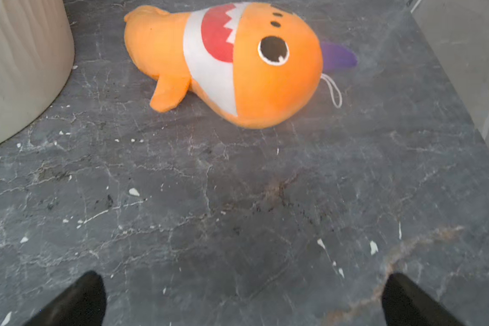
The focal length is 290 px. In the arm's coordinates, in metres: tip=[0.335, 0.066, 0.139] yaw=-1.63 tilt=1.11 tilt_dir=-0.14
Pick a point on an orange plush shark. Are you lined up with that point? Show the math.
Orange plush shark: pixel (235, 60)
Going straight down, the gripper lands at: (209, 316)
Error right in the image ~ 0.002 m
Error up in the image ~ 0.147 m
Image right, in the arm's axes = (cos(yaw), sin(yaw)) = (cos(-1.63), sin(-1.63)) = (-0.059, -0.998)
Image up, in the arm's axes = (-sin(yaw), cos(yaw)) = (0.998, -0.059)
Move = error right * image right + error up * image up = 0.002 * (-0.059, -0.998) + 0.147 * (0.998, -0.059) = (0.147, -0.011) m
New position = tip + move = (0.335, 0.066) + (0.147, -0.011) = (0.482, 0.055) m
Length of the move = sqrt(0.147**2 + (-0.011)**2) = 0.147 m
Lined up (within 0.02 m)? 0.147 >= 0.02, so no
